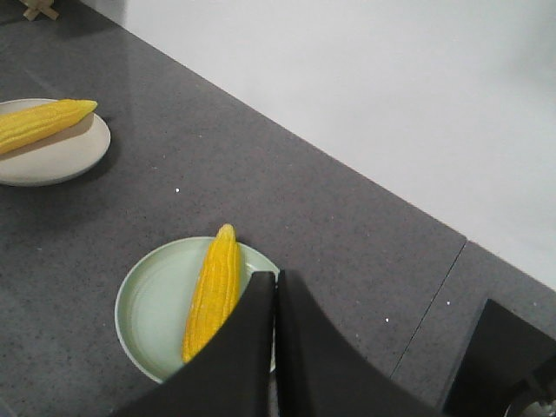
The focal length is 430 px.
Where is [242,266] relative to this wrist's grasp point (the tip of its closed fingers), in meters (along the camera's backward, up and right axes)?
(-0.417, -0.063, -0.047)

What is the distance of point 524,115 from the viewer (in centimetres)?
58.1

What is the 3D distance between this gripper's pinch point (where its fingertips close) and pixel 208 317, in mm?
339

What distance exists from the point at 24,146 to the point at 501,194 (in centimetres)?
69.4

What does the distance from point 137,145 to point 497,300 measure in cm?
58.6

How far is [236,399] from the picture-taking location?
0.061 m

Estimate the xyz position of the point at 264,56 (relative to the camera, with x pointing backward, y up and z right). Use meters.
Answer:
(-0.786, 0.245, -0.029)

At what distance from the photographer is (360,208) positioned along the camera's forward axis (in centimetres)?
69.8

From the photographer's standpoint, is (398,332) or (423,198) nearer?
(398,332)

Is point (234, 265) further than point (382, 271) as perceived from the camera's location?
No

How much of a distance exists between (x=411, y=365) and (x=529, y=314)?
0.223 metres

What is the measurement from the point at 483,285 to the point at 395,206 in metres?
0.177

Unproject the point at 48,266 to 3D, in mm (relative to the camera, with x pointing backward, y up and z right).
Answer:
(-494, -86, -265)

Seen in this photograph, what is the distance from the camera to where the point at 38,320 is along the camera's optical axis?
1.460 feet

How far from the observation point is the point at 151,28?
36.48 inches

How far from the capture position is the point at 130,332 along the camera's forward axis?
445 millimetres

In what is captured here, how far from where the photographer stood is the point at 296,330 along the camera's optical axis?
8.5 cm

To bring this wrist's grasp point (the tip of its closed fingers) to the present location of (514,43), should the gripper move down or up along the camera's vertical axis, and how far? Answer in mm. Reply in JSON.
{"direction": "up", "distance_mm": 218}

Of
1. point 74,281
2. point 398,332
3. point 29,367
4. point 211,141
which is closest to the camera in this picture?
point 29,367

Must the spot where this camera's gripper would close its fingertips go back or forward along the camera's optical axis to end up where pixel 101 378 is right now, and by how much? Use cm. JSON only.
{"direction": "forward", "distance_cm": 29.8}

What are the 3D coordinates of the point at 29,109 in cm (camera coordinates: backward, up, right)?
(-61.5, 11.6, -35.5)

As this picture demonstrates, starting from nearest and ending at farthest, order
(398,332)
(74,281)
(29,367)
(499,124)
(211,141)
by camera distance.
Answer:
1. (29,367)
2. (74,281)
3. (398,332)
4. (499,124)
5. (211,141)

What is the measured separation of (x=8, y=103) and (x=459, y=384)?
28.53 inches

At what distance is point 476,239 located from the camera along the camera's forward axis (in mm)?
698

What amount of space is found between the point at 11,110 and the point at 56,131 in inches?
3.38

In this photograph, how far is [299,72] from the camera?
29.78 inches

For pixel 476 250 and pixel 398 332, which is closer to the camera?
pixel 398 332
